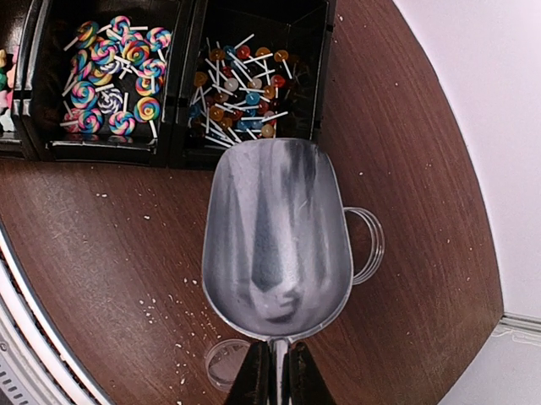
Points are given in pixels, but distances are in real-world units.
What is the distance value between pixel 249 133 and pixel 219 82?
5.9cm

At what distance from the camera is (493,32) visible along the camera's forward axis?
0.34 metres

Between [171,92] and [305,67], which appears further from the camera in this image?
[305,67]

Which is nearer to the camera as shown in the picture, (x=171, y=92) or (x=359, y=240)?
(x=171, y=92)

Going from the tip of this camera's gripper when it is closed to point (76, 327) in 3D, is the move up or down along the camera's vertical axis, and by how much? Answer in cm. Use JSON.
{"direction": "down", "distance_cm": 8.0}

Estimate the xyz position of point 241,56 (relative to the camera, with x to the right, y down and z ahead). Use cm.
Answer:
(-3.4, -14.4, 26.2)

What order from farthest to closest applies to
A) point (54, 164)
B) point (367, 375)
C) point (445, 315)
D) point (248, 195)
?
1. point (445, 315)
2. point (367, 375)
3. point (54, 164)
4. point (248, 195)

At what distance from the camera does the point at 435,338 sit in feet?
1.37

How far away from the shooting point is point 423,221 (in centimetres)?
41.1

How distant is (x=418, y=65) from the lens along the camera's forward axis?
44.1 centimetres

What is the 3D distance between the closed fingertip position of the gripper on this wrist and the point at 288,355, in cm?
1.3

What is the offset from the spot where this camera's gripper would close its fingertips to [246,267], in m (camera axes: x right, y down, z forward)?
(-0.012, -0.030, 0.012)

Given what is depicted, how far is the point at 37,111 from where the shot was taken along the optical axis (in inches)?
6.80

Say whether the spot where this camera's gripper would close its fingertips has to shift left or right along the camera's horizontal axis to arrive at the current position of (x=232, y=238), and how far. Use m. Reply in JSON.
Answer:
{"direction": "left", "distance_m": 0.018}

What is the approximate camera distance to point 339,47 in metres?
0.37

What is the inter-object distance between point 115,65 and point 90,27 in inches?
2.00

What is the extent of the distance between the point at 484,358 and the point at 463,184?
435 millimetres

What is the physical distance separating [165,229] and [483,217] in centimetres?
58.3

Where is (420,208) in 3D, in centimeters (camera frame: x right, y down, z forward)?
(22.7, 1.3, 40.9)

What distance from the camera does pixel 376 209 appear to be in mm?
375

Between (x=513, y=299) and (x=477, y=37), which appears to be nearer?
(x=477, y=37)

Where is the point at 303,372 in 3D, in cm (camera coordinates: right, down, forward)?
(0.8, 4.8, 7.0)

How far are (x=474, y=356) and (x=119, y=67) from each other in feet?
2.64

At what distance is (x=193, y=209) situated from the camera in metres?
0.29

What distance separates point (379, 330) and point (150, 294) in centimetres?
31.3

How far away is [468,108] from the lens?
1.491 ft

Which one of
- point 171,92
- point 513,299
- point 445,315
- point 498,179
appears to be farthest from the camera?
point 513,299
